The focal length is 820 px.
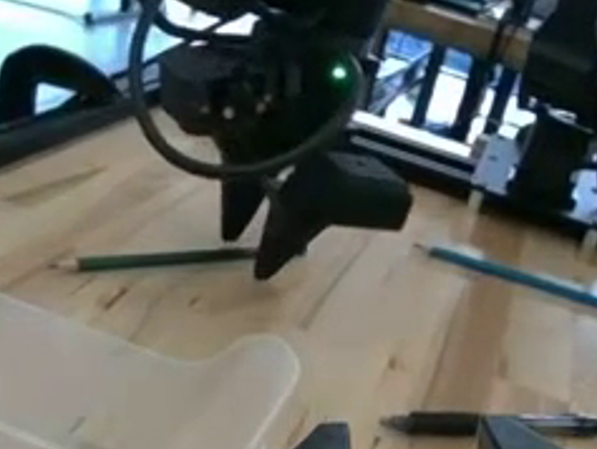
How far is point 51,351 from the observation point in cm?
39.3

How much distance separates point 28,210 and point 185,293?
0.128 meters

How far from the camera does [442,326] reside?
0.511m

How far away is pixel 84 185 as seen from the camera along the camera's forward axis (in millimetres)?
582

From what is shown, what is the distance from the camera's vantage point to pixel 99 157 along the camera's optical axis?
0.639m

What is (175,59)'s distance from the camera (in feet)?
1.475

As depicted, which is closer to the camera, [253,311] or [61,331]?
[61,331]

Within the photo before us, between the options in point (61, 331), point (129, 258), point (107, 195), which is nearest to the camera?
point (61, 331)

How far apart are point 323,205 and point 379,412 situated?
0.110m

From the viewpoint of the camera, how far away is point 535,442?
9.2 centimetres

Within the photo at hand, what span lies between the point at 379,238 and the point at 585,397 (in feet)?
0.680

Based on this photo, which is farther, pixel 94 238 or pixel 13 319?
pixel 94 238

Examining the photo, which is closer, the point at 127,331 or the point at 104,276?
the point at 127,331

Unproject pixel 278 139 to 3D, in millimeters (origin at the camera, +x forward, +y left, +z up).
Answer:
(459, 11, 45)

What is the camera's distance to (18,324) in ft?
1.338

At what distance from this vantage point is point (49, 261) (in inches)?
18.70

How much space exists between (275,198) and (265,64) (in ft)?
0.246

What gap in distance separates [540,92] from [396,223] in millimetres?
308

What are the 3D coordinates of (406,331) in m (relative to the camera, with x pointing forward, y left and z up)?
(0.493, -0.066, -0.066)

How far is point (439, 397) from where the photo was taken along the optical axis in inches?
17.06

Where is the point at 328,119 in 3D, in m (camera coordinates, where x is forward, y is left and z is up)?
(0.456, -0.017, 0.056)

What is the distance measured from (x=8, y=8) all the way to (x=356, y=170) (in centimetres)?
444.4

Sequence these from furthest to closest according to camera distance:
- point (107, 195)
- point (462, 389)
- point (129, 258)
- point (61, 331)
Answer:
point (107, 195) → point (129, 258) → point (462, 389) → point (61, 331)
